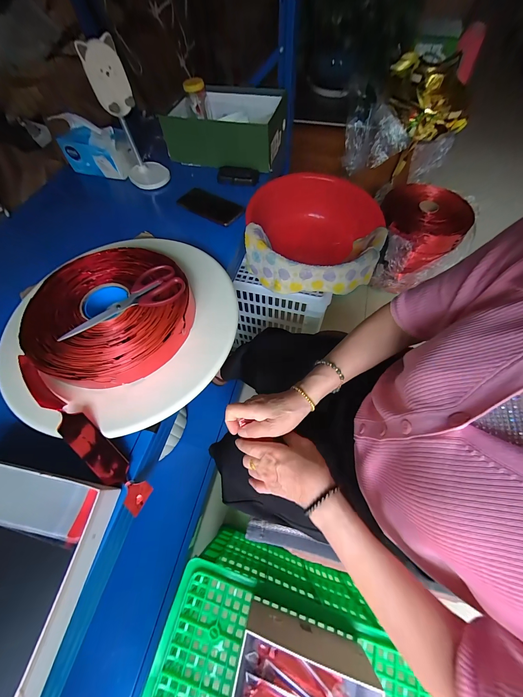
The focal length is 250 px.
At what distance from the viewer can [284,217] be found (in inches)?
27.35

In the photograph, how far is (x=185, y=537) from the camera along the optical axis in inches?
30.62

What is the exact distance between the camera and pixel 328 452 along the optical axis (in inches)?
18.15

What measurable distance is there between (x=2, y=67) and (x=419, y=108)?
162.0 cm

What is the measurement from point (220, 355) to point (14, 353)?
1.038 feet

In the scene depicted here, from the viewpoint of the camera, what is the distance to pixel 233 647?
449 mm

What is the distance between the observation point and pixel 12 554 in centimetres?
36.9

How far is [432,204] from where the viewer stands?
108.4 centimetres

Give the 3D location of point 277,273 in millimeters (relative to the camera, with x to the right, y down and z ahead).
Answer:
(37, -167, 560)

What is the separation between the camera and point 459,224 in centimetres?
100.6

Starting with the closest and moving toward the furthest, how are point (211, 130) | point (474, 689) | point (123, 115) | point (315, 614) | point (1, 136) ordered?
point (474, 689)
point (315, 614)
point (123, 115)
point (211, 130)
point (1, 136)

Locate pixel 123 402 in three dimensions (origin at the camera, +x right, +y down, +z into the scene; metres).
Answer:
(-0.207, 0.081, 0.377)

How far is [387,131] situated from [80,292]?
131.2 centimetres

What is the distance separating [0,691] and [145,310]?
0.48m

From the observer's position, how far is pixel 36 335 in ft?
1.29

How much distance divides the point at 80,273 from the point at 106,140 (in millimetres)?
451

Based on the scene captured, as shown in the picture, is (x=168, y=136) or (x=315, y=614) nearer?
(x=315, y=614)

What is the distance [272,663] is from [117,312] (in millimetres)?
596

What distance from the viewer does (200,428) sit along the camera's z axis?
877 millimetres

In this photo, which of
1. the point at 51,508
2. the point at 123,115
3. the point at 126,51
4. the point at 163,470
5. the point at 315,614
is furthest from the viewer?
the point at 126,51

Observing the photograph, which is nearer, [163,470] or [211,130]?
[211,130]

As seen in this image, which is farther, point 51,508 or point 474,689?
point 51,508

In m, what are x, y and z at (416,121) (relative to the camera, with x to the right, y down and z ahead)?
(0.628, -0.921, 1.021)
